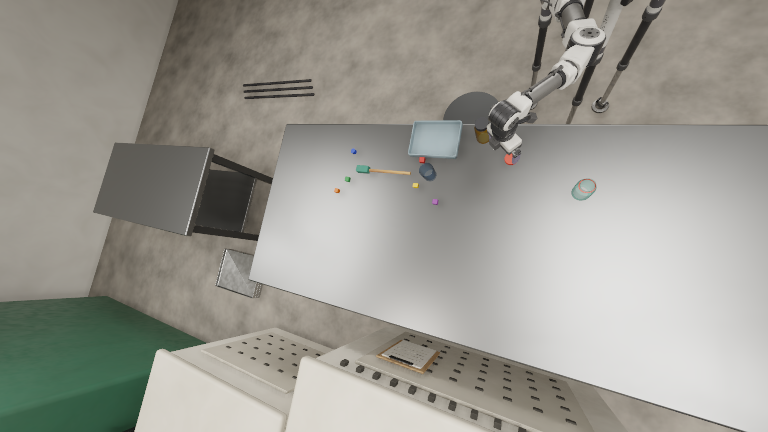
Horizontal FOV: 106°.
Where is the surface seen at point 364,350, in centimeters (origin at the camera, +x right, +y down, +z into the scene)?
(-10.2, 70.5, 151.8)

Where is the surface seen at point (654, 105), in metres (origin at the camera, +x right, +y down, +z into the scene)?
(1.712, -0.699, 1.834)

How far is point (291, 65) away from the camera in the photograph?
10.388ft

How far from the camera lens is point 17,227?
3.232 meters

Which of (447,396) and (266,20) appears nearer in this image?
(447,396)

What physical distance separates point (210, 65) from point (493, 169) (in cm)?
405.6

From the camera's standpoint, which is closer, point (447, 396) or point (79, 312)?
point (447, 396)

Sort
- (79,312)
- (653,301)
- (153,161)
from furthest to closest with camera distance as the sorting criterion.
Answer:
1. (79,312)
2. (153,161)
3. (653,301)

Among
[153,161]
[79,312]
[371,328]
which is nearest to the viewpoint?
[371,328]

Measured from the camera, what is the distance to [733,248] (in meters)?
0.958

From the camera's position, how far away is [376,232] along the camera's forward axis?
1.465 metres

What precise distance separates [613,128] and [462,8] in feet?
6.468

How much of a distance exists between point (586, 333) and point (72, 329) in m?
3.906

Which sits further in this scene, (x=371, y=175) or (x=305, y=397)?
(x=371, y=175)

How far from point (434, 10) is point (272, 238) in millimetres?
2425

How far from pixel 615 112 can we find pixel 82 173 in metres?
5.609

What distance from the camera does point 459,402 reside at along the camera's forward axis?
44.53 inches

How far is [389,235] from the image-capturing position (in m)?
1.435

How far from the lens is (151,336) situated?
2.769m

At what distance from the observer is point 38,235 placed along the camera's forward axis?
338.4 cm

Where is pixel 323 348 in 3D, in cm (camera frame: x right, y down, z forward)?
(-48.5, 106.1, 232.1)

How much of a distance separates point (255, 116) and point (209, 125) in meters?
0.744

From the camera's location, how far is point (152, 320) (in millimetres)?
3155
